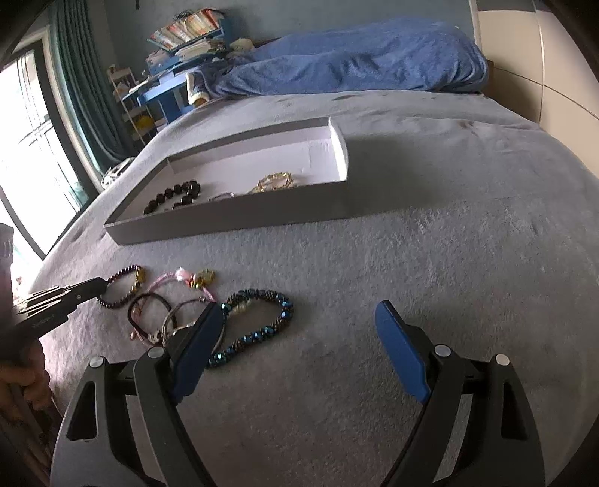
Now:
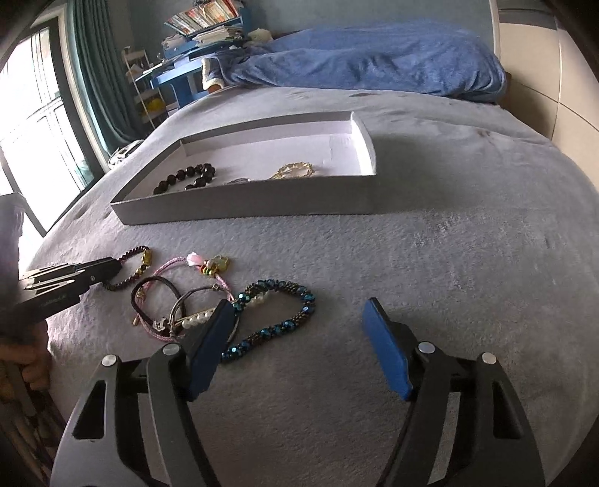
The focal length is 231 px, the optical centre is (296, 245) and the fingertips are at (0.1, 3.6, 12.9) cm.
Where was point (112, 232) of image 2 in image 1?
[108, 252]
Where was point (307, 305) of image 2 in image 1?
[284, 312]
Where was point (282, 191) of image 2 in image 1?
[262, 203]
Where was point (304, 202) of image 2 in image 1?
[283, 212]
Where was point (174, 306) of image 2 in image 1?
[166, 319]
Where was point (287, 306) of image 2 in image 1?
[268, 313]
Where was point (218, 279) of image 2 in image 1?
[205, 291]
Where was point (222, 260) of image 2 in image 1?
[207, 273]
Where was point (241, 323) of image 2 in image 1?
[226, 331]
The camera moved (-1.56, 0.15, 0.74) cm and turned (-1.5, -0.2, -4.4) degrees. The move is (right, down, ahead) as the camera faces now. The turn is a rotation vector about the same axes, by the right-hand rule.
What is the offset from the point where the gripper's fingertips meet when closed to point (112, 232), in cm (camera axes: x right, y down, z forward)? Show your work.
Match in image 1: (108, 252)
Lens distortion: too large to triangulate
Depth by eye ≈ 23.1 cm
Right of the camera ≈ -24.1 cm
Down from the camera ≈ -1.8 cm
From the fingertips = (right, down, depth) - fingertips = (-24.1, -1.8, 23.1) - (0.1, 3.6, 12.9) = (-24.2, -5.4, 10.2) cm
Would the fingertips close on that exact spot? no
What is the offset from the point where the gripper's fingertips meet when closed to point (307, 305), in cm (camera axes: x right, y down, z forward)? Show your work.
Match in image 1: (284, 312)
Lens distortion: small
Without the rotation = (284, 312) rotated by (1.5, 0.2, 4.4) degrees = (280, 304)
Parallax in x = 280 - 307 = -27 px
Pixels from centre = 280 - 296 = -16 px
Depth = (focal length · move right - pixels from centre · move ahead) / parallax = (231 · (-1.56) - (-16) · 0.74) / (-27) = (-360.36 - (-11.84)) / (-27) = -348.52 / (-27) = 12.9 cm
Right of the camera = (x - centre x) · depth / focal length = (307 - 296) · 12.9 / 231 = 0.6 cm
Down from the camera = (y - centre y) · depth / focal length = (305 - 245) · 12.9 / 231 = 3.4 cm
From the fingertips = (right, down, depth) - fingertips = (0.6, 3.4, 12.9) - (0.1, 3.6, 12.9) = (0.5, -0.2, 0.0) cm
Would the fingertips close on that exact spot? yes
